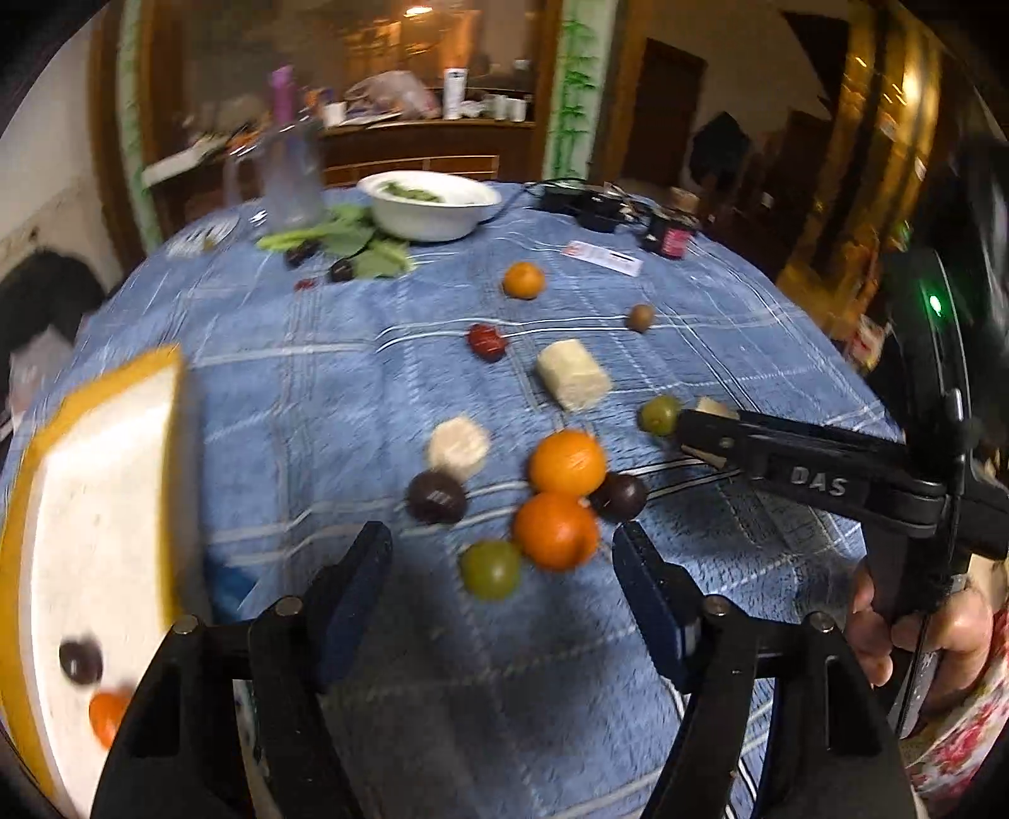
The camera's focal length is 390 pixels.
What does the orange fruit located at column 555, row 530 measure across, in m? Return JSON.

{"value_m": 0.03}

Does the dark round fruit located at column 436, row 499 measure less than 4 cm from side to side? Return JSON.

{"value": true}

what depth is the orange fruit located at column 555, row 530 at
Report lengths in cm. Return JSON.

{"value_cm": 14}

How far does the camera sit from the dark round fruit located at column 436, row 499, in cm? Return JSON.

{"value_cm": 16}

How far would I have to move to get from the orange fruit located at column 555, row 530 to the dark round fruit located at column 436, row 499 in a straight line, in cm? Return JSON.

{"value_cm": 5}

